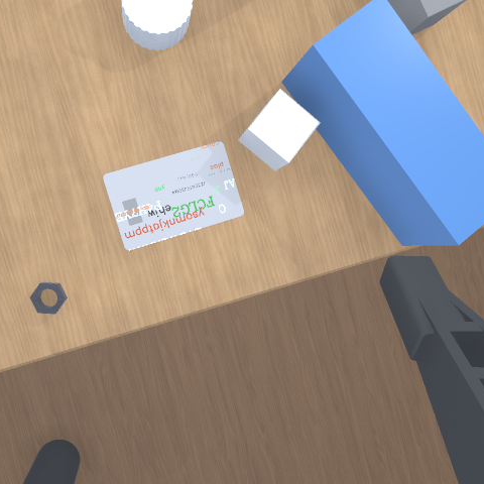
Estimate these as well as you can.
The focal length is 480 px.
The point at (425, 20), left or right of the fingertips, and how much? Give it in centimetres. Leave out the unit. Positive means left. -16.0
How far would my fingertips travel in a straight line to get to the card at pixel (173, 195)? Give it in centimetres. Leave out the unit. 21.8
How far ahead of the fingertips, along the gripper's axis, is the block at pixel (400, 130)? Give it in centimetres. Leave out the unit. 17.6
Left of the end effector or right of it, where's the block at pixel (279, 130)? right
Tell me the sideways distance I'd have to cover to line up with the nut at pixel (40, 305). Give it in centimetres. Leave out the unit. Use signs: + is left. +9.1
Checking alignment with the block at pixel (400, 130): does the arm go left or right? right
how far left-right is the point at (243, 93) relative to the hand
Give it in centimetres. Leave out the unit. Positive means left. -4.2
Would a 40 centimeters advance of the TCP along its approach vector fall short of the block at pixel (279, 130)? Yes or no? no
